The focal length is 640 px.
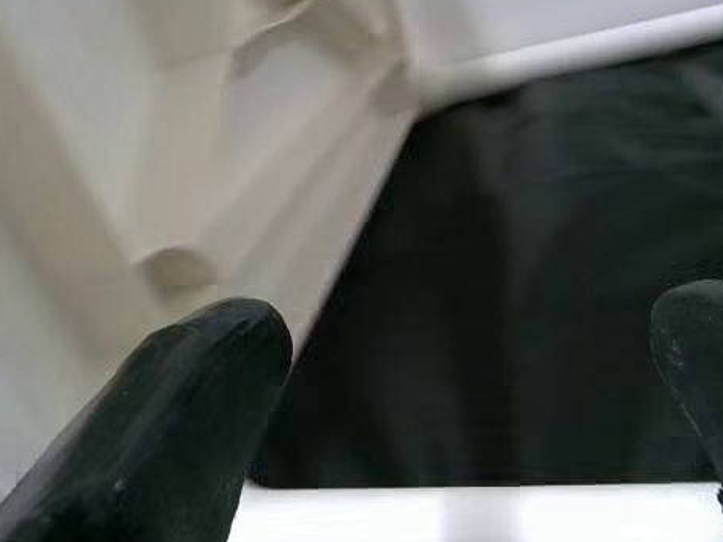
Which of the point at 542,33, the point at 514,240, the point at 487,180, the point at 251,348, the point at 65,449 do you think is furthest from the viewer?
the point at 542,33

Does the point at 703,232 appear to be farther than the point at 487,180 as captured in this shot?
No

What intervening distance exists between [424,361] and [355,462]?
54mm

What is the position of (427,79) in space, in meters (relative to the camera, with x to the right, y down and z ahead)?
(0.065, -0.188, 0.614)

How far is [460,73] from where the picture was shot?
1.994 feet

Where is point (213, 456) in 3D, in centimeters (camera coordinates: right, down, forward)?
(-1.7, 2.2, 7.7)

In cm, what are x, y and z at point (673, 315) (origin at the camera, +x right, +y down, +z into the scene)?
(4.7, 0.7, 9.3)

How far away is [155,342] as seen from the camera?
0.080 meters

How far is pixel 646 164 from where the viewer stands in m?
0.350

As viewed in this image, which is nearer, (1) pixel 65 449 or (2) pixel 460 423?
(1) pixel 65 449

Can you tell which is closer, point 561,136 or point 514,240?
point 514,240

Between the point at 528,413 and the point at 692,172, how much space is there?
0.194m

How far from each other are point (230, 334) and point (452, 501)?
119mm

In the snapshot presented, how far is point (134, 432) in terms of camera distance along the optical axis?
0.065m

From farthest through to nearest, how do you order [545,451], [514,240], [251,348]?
[514,240] > [545,451] > [251,348]

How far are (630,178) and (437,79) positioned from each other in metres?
0.311

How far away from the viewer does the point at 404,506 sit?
179 millimetres

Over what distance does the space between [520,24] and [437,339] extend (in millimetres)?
432

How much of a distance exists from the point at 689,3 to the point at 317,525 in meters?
0.575

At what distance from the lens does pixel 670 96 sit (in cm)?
43.5

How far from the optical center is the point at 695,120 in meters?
0.386

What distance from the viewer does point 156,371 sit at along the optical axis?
0.241ft

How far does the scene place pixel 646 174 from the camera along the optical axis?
0.340 metres
